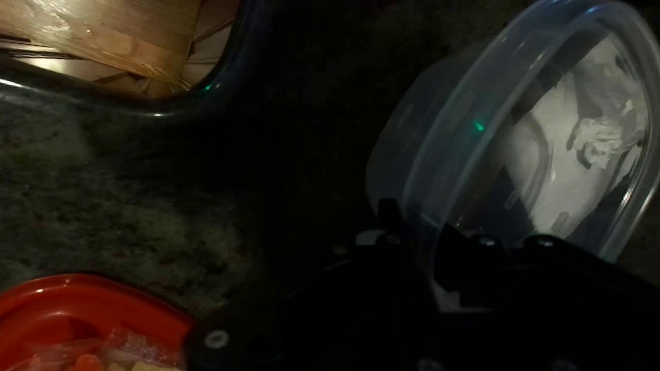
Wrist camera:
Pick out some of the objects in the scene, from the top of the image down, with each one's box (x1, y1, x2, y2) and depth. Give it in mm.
wooden board: [0, 0, 200, 82]; 1000 mm
red plastic lid: [0, 274, 193, 370]; 211 mm

